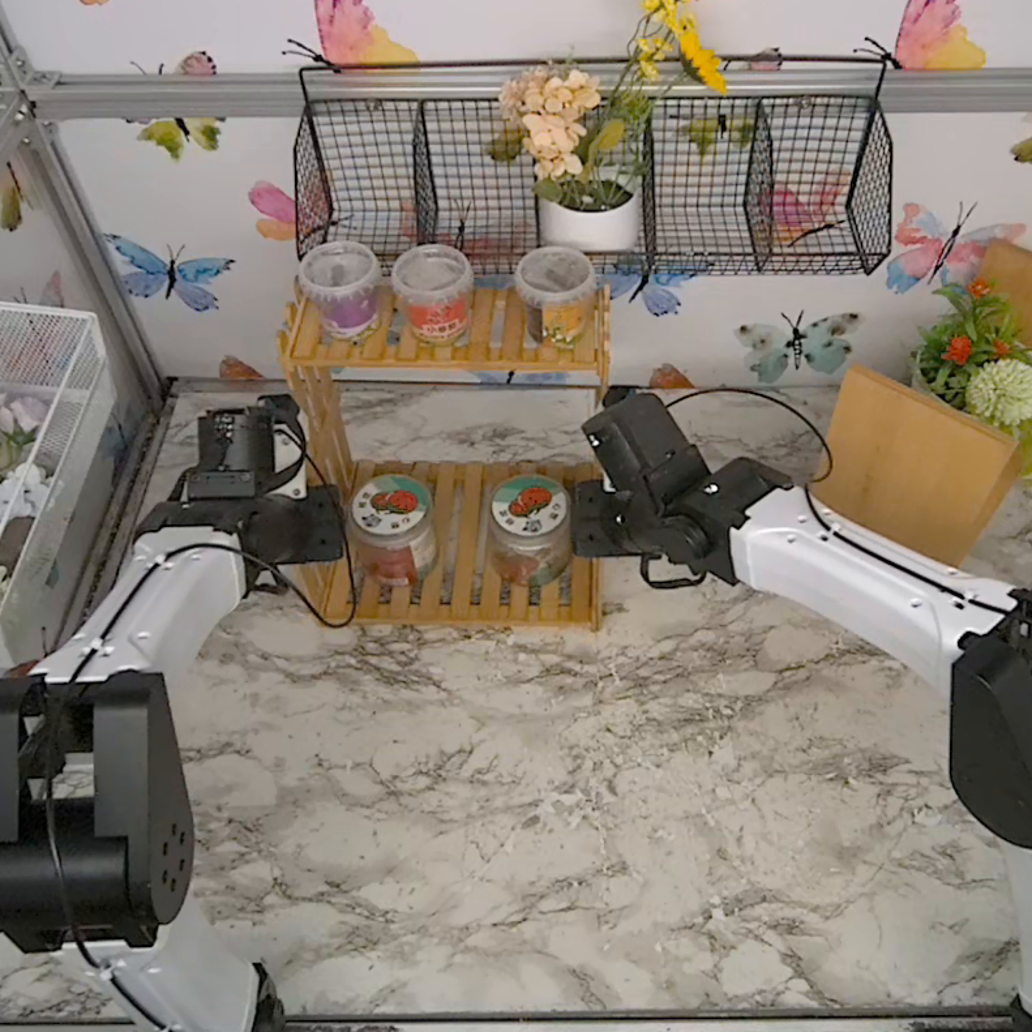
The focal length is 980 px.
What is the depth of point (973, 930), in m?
0.831
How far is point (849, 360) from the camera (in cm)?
121.8
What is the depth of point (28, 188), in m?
1.008
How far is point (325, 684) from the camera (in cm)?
97.7
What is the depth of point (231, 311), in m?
1.177
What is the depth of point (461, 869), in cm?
86.4
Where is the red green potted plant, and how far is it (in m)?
(975, 362), 0.939 m
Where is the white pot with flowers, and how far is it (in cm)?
(579, 131), 83.7 cm
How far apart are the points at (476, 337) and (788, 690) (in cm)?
46.0
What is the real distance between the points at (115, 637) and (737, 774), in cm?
58.9
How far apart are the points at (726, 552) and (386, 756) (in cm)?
44.2
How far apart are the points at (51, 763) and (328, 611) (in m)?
0.499
